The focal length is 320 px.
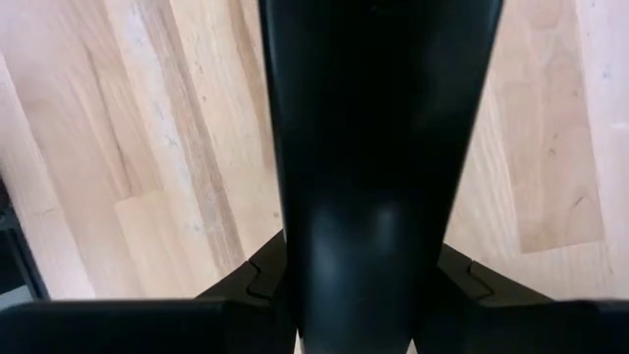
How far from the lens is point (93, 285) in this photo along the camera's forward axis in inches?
10.32

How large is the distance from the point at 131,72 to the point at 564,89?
280 millimetres

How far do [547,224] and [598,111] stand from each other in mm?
72

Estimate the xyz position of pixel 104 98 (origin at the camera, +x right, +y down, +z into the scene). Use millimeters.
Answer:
(-154, -59, 230)

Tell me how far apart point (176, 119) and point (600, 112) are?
0.882ft

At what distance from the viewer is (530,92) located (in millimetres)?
188

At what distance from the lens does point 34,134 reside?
0.24m

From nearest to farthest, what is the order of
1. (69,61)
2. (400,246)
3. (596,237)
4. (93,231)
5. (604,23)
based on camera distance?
(400,246) < (604,23) < (596,237) < (69,61) < (93,231)

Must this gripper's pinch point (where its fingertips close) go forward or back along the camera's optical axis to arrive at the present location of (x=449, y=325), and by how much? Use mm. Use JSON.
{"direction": "back", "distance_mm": 43}

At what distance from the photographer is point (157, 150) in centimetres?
23.1

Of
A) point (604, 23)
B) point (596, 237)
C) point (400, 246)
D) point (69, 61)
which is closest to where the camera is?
point (400, 246)

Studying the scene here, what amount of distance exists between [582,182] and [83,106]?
0.34 m

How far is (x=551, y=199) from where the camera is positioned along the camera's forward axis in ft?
0.65

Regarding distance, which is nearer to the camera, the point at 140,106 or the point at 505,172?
the point at 505,172

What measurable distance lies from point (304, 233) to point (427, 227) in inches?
0.92

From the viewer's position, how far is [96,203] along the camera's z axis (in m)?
0.25

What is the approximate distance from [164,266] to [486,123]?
25.2 cm

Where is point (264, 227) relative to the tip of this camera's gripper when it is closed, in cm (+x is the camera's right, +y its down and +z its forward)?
(-4.7, 1.6, 12.0)

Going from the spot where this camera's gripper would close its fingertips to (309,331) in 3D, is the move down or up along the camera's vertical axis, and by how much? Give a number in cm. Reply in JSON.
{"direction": "down", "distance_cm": 1.9}

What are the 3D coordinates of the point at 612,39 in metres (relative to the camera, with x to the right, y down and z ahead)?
(0.167, -0.078, 0.178)

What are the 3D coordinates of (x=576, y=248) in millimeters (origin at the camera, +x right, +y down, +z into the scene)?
(166, 44, 200)

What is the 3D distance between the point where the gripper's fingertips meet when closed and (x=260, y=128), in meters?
0.13

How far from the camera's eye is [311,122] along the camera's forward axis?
0.05 m

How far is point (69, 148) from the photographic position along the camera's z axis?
0.24 metres

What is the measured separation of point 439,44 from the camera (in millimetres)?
45

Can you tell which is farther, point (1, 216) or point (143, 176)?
point (1, 216)
